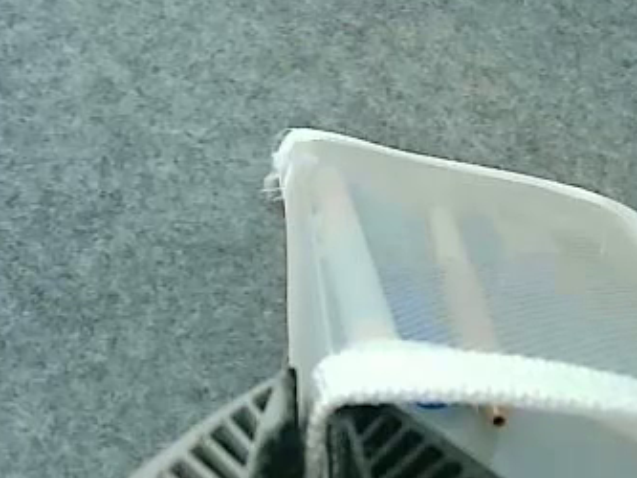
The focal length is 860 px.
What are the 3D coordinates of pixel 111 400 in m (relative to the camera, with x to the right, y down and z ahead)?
(-0.066, 0.052, 0.284)

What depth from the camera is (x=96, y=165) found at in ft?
1.07

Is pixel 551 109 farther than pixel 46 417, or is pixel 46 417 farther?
pixel 551 109

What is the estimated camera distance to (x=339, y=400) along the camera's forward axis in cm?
12.5

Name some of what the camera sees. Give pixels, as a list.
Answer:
- pouch (555,297)

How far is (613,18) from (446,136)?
103mm

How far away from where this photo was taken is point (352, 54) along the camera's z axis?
35.7cm

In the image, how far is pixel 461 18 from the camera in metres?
0.37

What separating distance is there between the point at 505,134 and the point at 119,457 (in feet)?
0.62

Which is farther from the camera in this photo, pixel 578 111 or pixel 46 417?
pixel 578 111

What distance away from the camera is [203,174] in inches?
12.83

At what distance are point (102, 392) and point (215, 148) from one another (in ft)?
0.33

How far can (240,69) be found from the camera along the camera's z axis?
350 mm

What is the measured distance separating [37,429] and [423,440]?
197mm

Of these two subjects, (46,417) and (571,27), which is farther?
(571,27)

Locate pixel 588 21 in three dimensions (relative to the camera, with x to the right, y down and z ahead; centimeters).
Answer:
(11.7, -9.4, 37.4)

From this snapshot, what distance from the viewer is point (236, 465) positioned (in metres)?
0.11

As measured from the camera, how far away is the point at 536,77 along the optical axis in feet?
1.17
